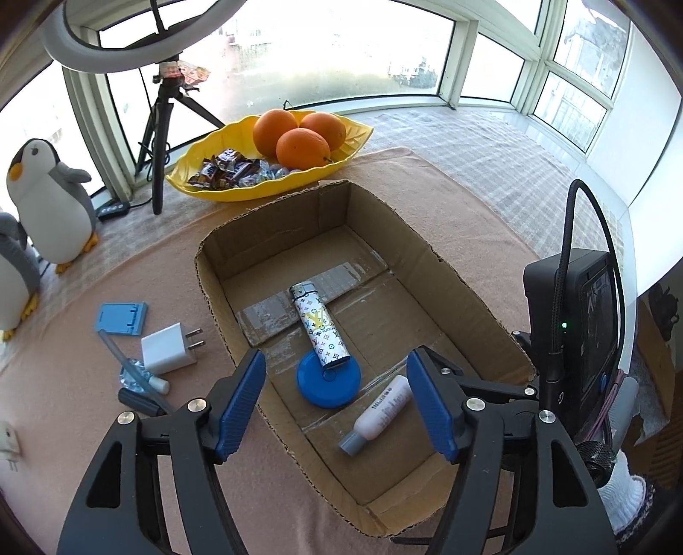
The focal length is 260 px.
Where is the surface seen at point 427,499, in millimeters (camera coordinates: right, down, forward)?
(63, 150, 128)

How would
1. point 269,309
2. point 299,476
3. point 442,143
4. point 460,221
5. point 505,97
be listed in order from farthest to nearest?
point 505,97
point 442,143
point 460,221
point 269,309
point 299,476

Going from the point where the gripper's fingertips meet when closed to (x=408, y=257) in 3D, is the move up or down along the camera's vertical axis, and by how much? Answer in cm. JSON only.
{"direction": "up", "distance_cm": 5.9}

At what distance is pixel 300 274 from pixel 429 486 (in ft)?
0.708

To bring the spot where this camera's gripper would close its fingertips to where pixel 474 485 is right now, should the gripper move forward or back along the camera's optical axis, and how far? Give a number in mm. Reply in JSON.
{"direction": "back", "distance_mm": 89}

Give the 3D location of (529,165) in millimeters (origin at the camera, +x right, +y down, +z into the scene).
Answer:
(493, -302, 486)

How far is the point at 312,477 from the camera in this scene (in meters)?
0.115

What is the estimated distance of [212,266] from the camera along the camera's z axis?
0.734 feet

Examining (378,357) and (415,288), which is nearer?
(378,357)

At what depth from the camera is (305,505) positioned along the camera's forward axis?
0.480 feet

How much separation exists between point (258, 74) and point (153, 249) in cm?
36.0

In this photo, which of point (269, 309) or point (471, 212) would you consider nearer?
point (269, 309)

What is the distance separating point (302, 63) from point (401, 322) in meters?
0.503

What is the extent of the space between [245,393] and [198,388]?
0.144m

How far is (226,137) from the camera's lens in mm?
349

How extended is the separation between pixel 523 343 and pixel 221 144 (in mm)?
464

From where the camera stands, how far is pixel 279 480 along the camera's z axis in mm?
156

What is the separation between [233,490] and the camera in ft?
0.481

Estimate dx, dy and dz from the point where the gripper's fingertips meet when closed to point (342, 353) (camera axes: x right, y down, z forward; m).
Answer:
(0.005, 0.017, 0.059)

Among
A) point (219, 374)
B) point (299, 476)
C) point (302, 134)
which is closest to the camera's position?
point (299, 476)

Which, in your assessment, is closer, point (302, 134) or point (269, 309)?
point (269, 309)

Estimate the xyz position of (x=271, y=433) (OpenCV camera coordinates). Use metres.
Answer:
(-0.051, 0.117, 0.177)

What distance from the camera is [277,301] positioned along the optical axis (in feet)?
0.761

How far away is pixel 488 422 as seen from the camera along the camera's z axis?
6.0 cm

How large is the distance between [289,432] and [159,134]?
0.365 metres

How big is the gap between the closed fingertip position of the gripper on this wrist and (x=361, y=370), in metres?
0.086

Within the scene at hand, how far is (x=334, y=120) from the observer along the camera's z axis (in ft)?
1.090
